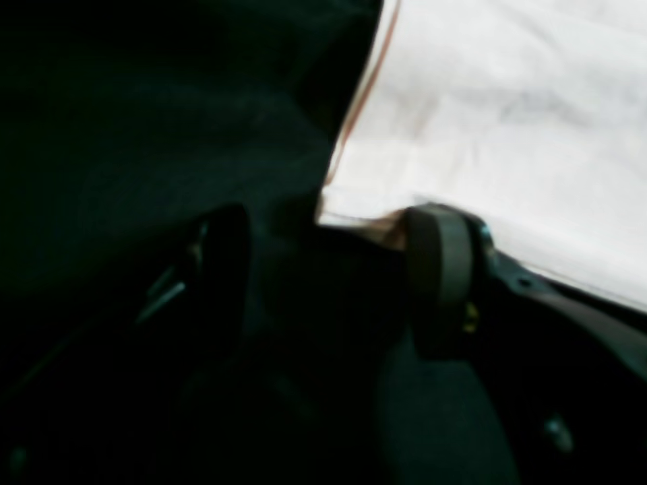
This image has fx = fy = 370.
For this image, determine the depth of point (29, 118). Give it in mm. 117 millimetres.
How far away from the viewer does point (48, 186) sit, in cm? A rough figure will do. 11 centimetres.
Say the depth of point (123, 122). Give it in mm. 119 millimetres.
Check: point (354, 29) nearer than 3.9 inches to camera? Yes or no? No.
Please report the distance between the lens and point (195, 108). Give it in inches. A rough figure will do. 5 inches.
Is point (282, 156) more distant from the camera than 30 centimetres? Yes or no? No.
